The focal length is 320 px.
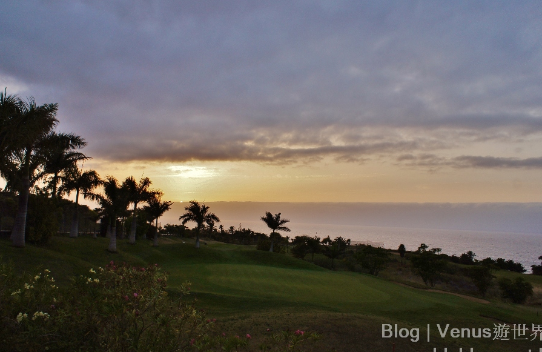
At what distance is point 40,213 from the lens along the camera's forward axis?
21797 millimetres

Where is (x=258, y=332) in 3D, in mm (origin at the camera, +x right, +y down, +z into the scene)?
(-367, 4667, 9504)

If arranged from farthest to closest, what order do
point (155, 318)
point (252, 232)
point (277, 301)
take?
point (252, 232) → point (277, 301) → point (155, 318)

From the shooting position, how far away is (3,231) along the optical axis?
22.5 metres

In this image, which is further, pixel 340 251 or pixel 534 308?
pixel 340 251

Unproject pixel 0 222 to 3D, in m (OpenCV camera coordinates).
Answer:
(-20.50, 3.50, 23.74)

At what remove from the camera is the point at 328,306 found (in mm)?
16099

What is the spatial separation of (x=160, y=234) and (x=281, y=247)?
24.0m

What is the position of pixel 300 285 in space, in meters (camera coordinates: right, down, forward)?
(1.98, 7.54, 22.06)

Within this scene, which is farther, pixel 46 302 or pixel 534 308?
pixel 534 308

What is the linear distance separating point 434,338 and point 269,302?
743 centimetres

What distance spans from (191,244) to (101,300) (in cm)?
3919

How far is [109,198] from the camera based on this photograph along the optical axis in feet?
97.7

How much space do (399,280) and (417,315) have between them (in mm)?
16410

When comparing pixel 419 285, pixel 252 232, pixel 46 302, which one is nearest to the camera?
pixel 46 302

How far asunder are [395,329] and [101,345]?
9.67 metres

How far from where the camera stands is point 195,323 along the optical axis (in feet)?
12.2

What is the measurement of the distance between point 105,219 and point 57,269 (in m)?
17.4

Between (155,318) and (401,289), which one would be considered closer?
(155,318)

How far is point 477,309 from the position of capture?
19704mm

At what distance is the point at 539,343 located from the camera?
1277cm

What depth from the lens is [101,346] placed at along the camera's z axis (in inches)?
129

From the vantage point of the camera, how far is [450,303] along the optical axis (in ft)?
68.2
